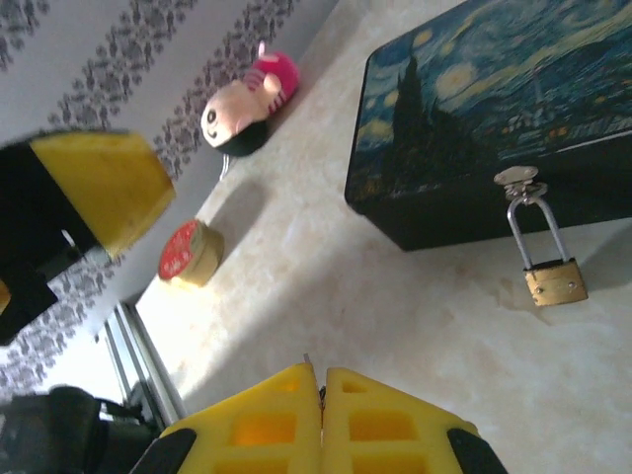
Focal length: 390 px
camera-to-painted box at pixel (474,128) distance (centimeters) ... 25
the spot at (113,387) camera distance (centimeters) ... 57
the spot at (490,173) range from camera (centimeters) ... 23
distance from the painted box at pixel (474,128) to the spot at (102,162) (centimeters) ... 21
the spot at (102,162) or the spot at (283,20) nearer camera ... spot at (102,162)
